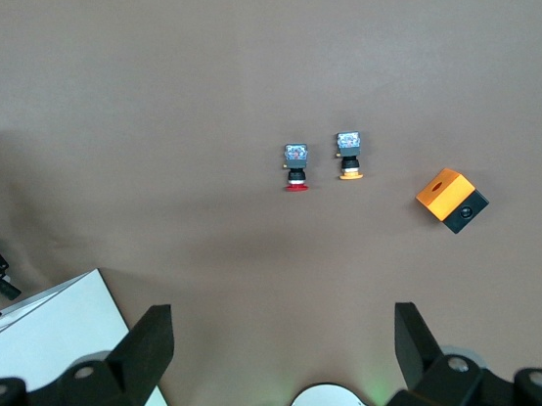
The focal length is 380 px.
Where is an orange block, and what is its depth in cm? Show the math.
Pixel: (450, 188)
Endpoints: (429, 209), (462, 176)
Size in pixels = sqrt((462 - 429)^2 + (209 - 176)^2) = 47 px
Physical size ≈ 7.1 cm
Depth = focal length * physical size / size in pixels = 380 * 7.1 / 47 = 57.4 cm
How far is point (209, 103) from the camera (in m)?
0.642
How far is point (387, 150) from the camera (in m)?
0.643
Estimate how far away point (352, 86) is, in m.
0.629
